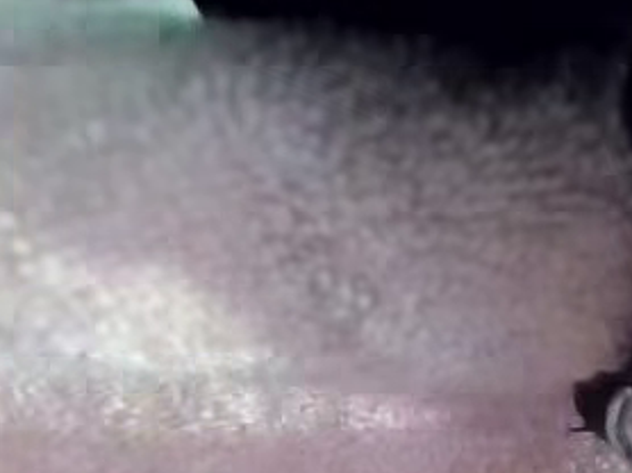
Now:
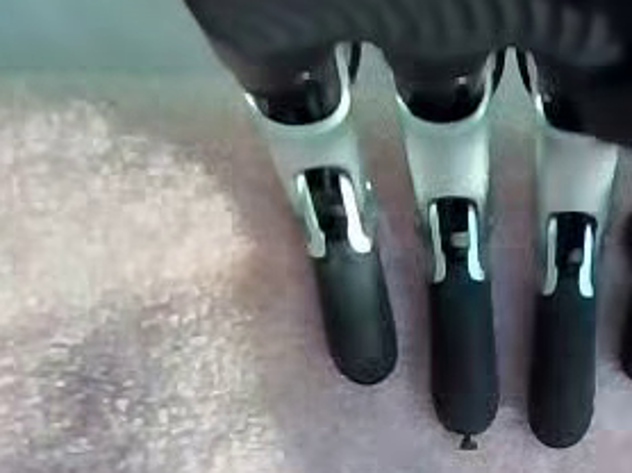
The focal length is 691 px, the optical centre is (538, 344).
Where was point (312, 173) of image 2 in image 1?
moved
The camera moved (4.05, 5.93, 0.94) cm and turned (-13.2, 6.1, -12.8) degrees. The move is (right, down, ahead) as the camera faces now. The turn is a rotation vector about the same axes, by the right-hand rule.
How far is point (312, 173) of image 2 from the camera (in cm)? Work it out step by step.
In image 1: it moved, so can't triangulate
Depth ≈ 12.6 cm
